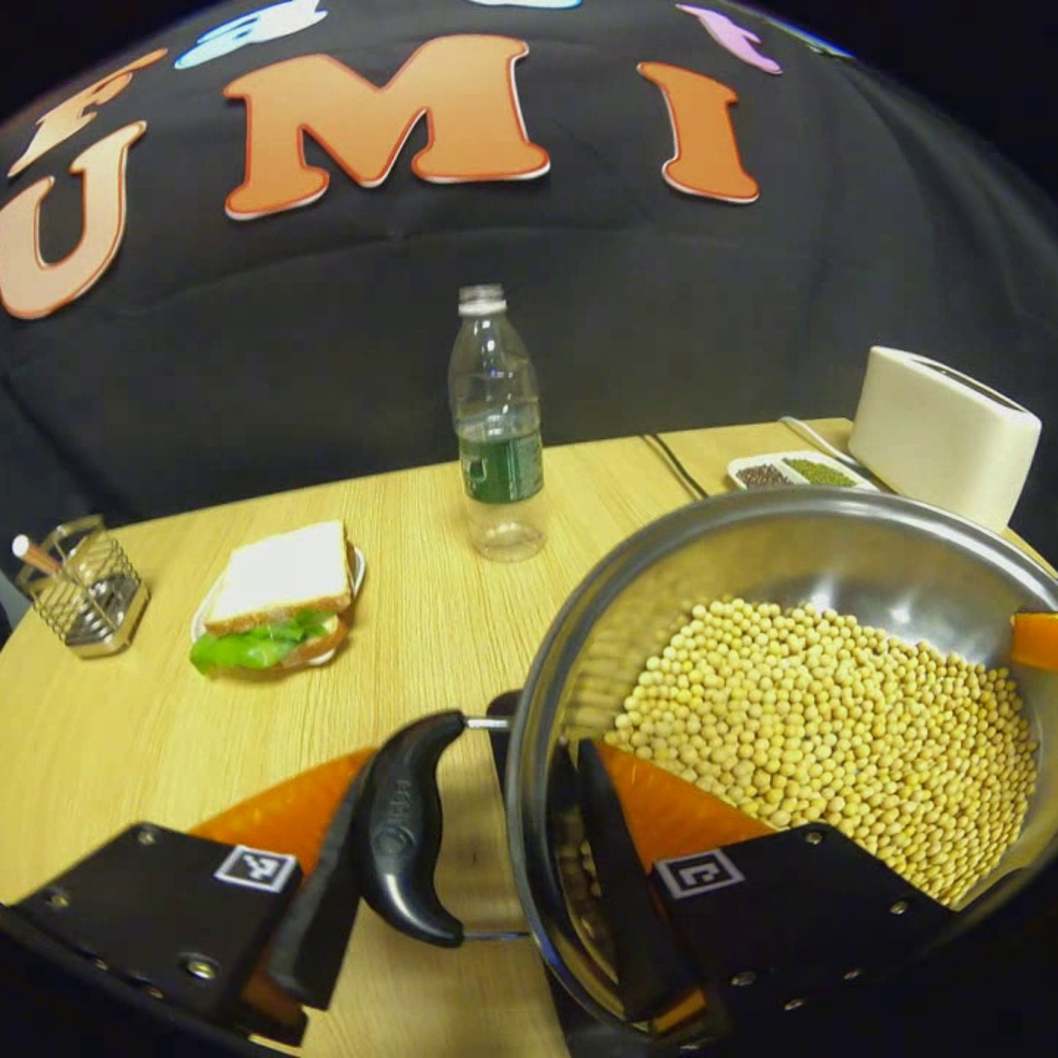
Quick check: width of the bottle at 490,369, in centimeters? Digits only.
5.3

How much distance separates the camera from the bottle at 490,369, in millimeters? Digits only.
254

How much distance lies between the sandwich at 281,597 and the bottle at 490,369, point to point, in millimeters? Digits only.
202

